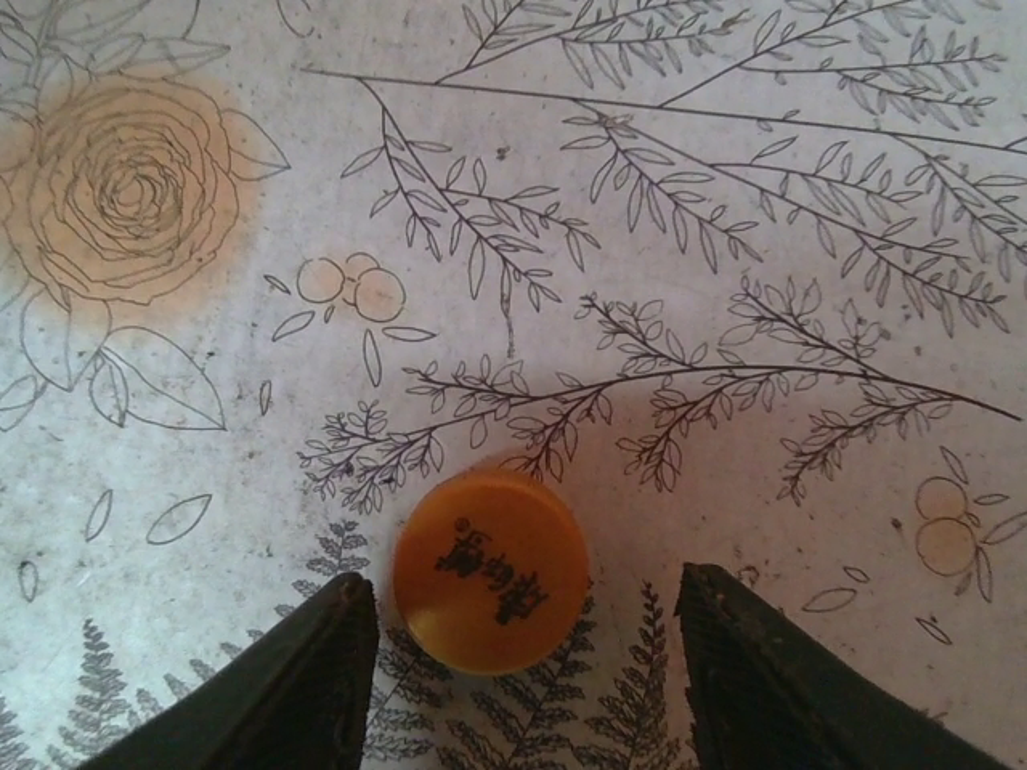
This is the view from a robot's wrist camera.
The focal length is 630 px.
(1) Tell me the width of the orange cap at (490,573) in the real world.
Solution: 2.9 cm
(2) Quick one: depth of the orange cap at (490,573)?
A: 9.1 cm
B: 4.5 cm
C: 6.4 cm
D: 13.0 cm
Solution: A: 9.1 cm
